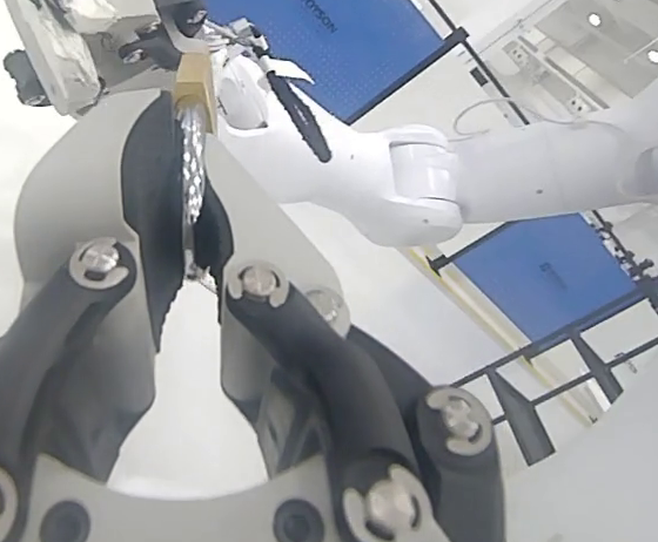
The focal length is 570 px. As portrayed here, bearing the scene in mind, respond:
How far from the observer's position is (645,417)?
1.528 feet

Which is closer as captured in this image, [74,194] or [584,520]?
[74,194]

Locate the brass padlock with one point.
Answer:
(193, 85)

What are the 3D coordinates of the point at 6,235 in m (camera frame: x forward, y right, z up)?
(0.408, -0.251, 0.022)

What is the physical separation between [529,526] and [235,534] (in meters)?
0.48

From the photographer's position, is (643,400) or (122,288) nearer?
(122,288)

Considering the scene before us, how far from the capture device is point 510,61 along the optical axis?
6.29 meters

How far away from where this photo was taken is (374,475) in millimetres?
74

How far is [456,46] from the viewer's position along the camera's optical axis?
11.073ft

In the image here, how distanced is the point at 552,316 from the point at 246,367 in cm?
463.0

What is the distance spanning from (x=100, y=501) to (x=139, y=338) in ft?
0.11

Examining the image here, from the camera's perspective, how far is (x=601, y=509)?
46.2cm

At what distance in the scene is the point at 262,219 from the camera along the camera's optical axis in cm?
11.0

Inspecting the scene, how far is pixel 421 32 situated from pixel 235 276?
3482 millimetres

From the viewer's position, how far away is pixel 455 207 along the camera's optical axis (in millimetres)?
598

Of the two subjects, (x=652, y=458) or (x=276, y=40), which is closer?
(x=652, y=458)

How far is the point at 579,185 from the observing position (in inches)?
22.37

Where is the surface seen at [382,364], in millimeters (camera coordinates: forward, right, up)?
(93, 8, -14)
